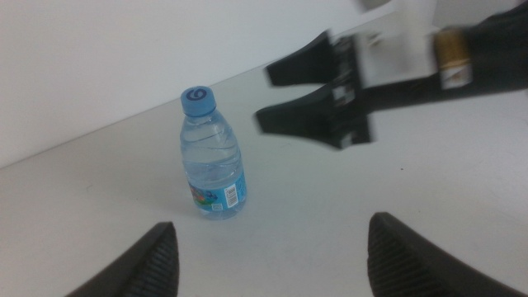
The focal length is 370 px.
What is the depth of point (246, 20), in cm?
64.0
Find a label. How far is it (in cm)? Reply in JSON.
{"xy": [213, 199], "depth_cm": 41.0}
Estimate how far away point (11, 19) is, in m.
0.456
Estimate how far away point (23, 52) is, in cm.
48.4
